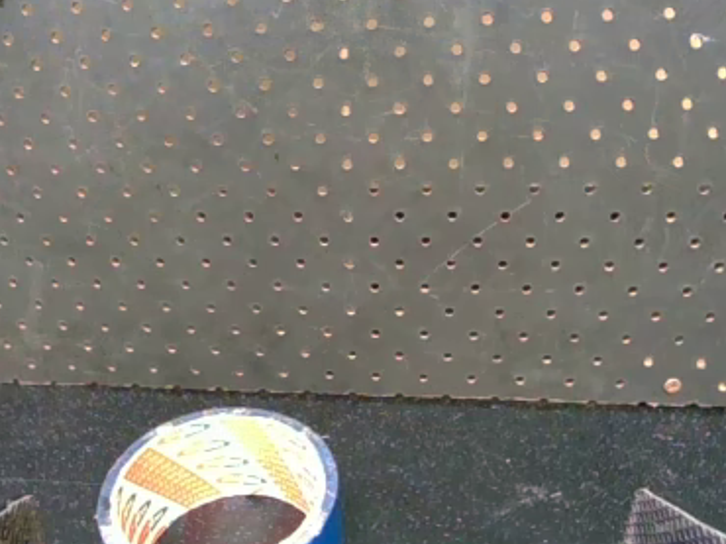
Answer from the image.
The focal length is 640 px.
Hit the tape roll @ column 216, row 501 sideways toward the farthest side edge of the frame. Which way is that, right or left? Answer: Right.
Is there more horizontal room between the pegboard @ column 558, row 171 and the left edge of the photo than between it and the right edge? Answer: Yes.
Taking max over x of the image's centre point and the tape roll @ column 216, row 501, which would be picked, the centre or the object? Answer: The centre.
